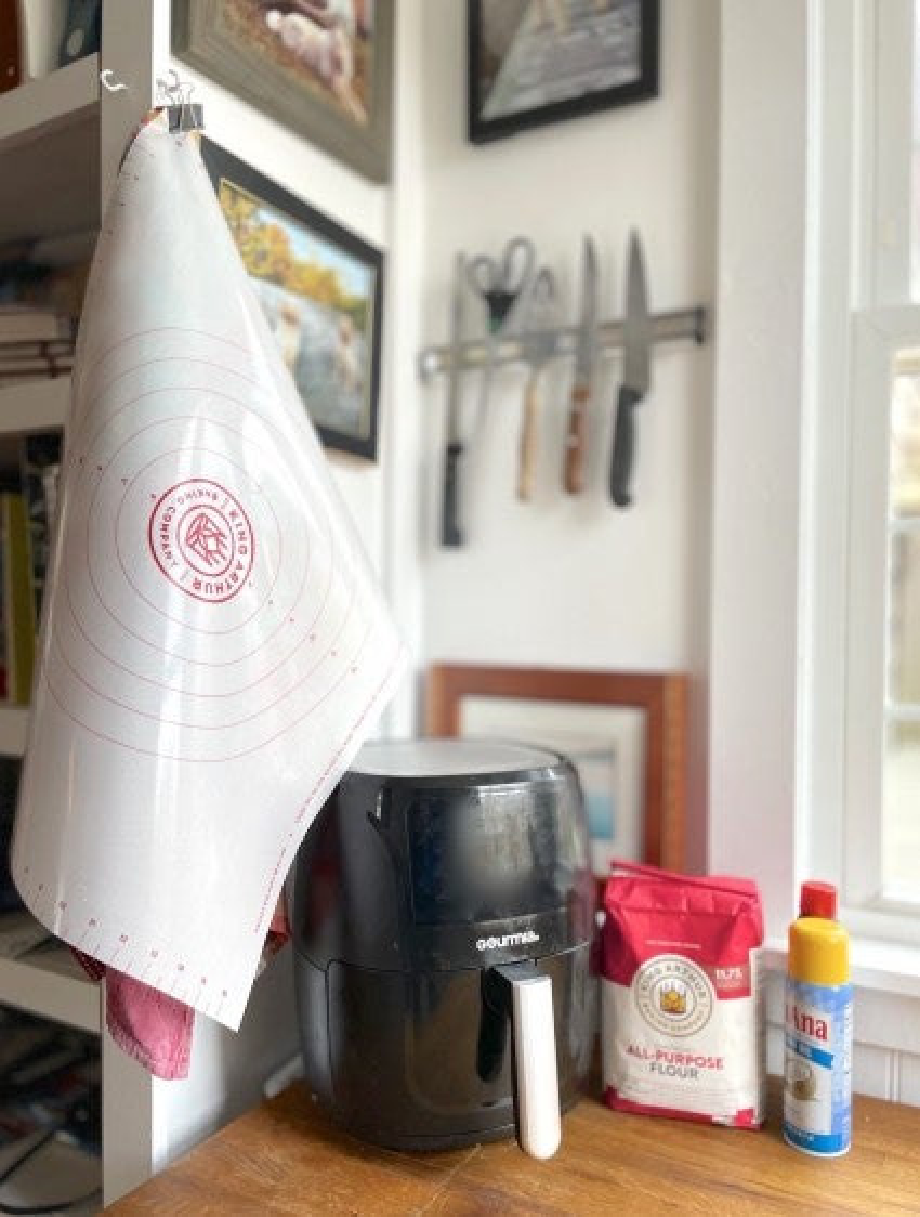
Camera-to-black air fryer located at (x=447, y=945) range? Tell me briefly.
About 87.7 cm from the camera.
Which of the cooking spray can located at (x=819, y=1027) and the surface at (x=260, y=94) is at the front, depth-wise? Tell me briefly.
The cooking spray can located at (x=819, y=1027), I think.
Say the depth of the red flour bag located at (x=682, y=997). Answer in a sentence.
It's about 95.2 cm away.
Kindly provide the distance between the white rolling mat located at (x=189, y=611) and the red flour bag located at (x=682, y=997). Answer in a sentence.
They're about 48.5 cm apart.
How far does the camera sit from the white rolling mat located at (x=189, y=611)? Tell me briefly.
About 84.0 cm.
How distant is the cooking spray can located at (x=819, y=1027) from the black air fryer located at (x=447, y=945)? Tell me briefly.
Around 29.0 cm, point to point.
